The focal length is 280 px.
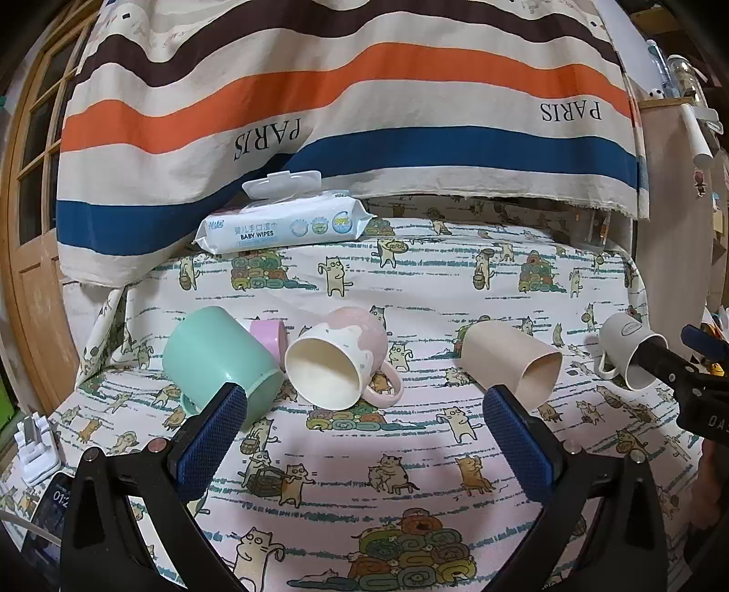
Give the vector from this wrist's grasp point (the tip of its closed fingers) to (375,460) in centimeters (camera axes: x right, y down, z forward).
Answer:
(1.0, 9.0, 6.9)

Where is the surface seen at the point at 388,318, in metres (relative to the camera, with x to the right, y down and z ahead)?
(0.034, 0.018, 0.361)

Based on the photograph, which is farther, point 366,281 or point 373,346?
point 366,281

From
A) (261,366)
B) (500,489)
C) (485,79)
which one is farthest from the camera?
(485,79)

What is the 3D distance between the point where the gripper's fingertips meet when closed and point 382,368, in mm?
180

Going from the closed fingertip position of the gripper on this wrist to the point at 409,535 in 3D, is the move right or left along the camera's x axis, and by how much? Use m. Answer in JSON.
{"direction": "right", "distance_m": 0.030}

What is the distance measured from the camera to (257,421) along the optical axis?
9.44 inches

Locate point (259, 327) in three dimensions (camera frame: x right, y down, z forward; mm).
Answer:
(-119, 26, 307)

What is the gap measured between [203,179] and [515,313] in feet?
1.469

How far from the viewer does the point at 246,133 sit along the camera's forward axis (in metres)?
0.270

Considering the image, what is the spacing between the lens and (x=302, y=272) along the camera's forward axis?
1.099 feet

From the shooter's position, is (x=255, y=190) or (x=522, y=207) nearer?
(x=255, y=190)

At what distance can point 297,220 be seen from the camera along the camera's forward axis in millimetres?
302

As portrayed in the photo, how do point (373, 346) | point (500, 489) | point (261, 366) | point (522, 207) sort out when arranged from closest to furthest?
point (500, 489), point (261, 366), point (373, 346), point (522, 207)

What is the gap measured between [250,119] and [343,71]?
0.530 ft

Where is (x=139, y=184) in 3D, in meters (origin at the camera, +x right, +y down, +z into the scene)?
(-0.260, -0.139, 0.226)

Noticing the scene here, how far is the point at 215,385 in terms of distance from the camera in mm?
196

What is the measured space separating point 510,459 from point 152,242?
382 mm

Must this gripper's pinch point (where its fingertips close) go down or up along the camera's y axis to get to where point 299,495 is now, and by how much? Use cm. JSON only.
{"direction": "down", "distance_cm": 10.3}

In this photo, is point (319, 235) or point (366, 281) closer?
point (319, 235)

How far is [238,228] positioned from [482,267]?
1.015 feet

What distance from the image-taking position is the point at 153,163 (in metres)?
0.230

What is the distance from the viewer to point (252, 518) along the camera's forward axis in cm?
13.8

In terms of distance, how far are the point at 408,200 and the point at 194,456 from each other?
0.467m

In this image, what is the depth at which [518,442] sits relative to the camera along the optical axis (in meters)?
0.074

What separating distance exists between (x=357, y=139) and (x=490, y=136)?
19.6 centimetres

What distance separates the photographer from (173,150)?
0.233 m
